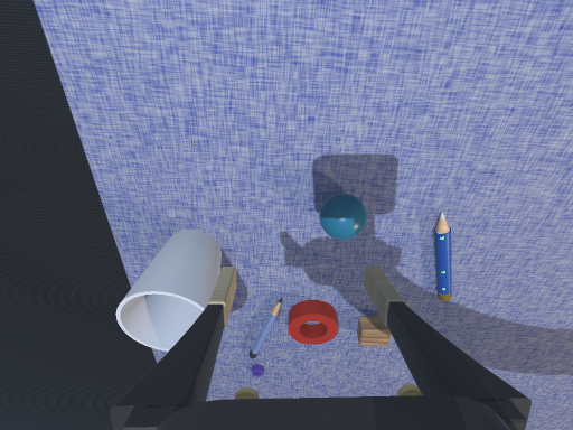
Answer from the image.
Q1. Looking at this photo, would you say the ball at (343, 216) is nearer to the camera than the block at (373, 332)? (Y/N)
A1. Y

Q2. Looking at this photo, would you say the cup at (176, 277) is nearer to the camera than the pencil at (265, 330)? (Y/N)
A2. Y

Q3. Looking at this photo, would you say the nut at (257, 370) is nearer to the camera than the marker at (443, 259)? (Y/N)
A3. N

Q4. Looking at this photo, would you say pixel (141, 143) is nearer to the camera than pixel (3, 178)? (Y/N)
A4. Y

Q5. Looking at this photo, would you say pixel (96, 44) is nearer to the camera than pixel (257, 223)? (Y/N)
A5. Y

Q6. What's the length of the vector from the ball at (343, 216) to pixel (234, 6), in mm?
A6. around 160 mm

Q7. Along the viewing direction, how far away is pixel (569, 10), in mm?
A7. around 200 mm

